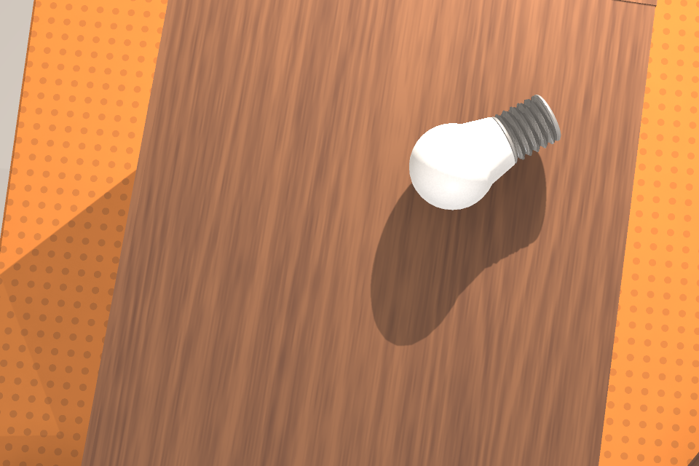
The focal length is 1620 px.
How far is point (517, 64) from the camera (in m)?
0.811
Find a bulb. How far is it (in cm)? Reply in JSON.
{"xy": [478, 153], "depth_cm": 76.2}
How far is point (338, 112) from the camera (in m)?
0.806
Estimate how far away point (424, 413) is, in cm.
77.6
